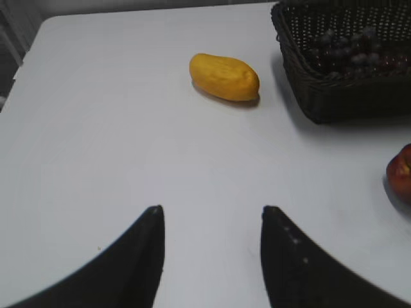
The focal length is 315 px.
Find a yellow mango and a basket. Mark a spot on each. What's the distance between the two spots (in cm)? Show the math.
Yellow mango: at (223, 78), depth ≈ 46.1 cm
Basket: at (341, 105), depth ≈ 41.3 cm
Gap in the image plane ≈ 15.7 cm
Depth gap = 46.1 - 41.3 = 4.8 cm
Total distance = √(gap in the image plane² + depth gap²) = √(15.7² + 4.8²) = 16.4 cm
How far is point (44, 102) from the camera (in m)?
0.512
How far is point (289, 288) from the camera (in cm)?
8.5
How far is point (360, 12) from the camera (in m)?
0.501
